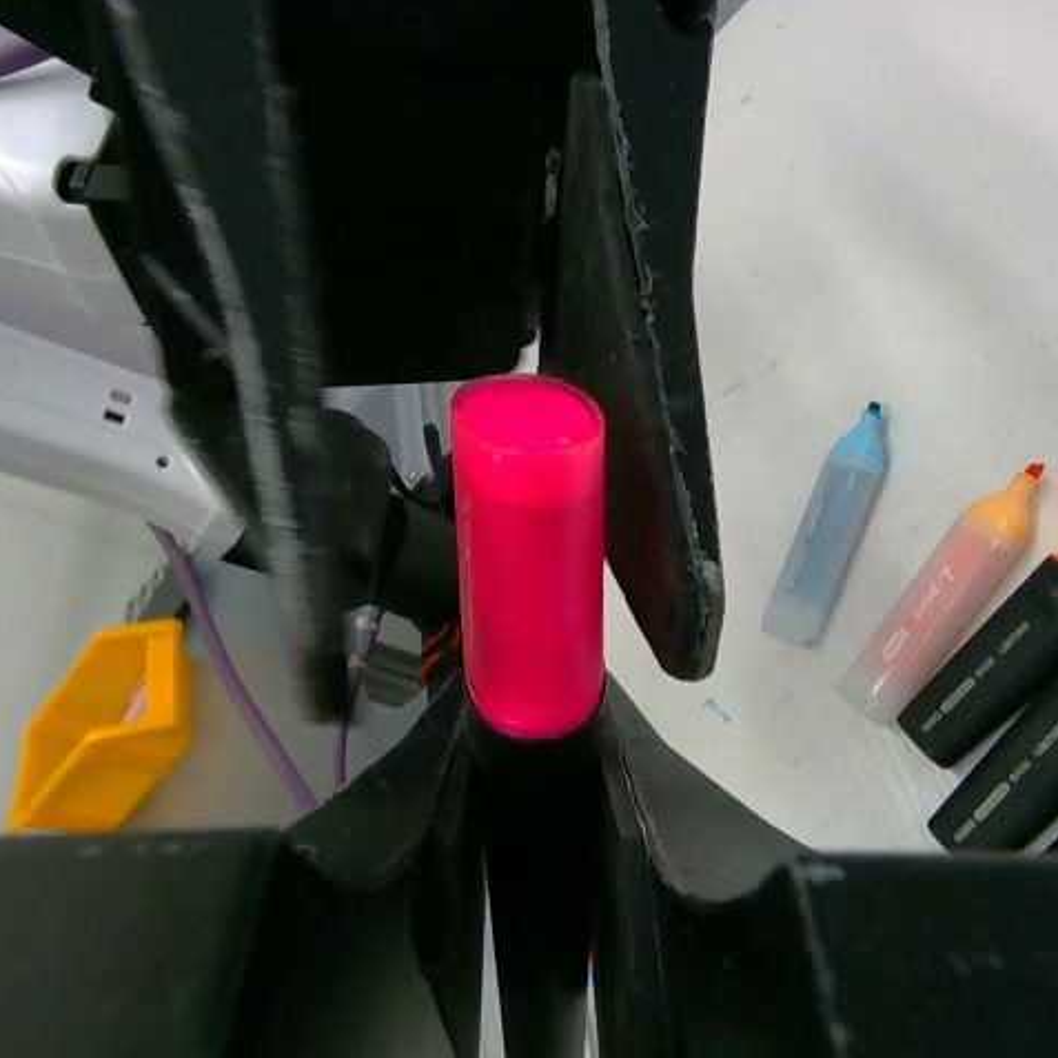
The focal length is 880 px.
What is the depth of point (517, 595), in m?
0.087
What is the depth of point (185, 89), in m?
0.091
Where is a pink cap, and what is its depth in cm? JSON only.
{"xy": [531, 435], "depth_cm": 8.1}
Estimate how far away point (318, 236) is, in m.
0.138
